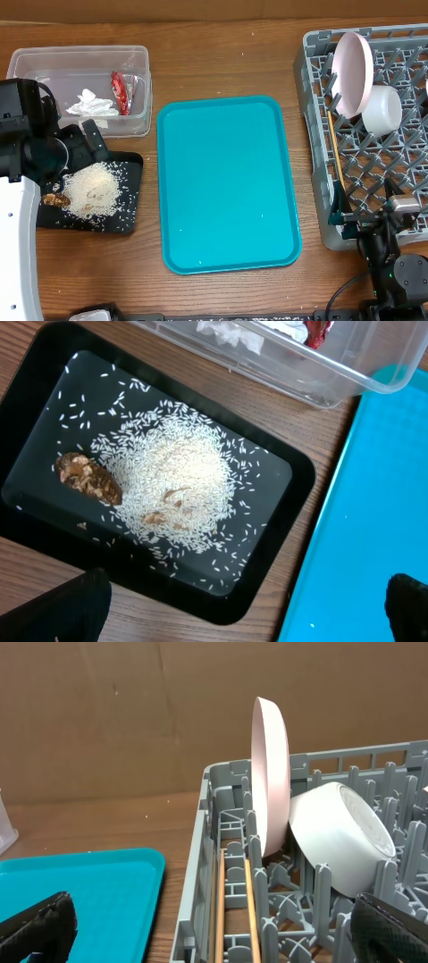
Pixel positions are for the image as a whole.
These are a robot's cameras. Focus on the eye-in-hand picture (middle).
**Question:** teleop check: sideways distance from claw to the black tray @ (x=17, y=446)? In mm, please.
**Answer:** Left by 213 millimetres

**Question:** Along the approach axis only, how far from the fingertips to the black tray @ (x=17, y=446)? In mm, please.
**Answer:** ~179 millimetres

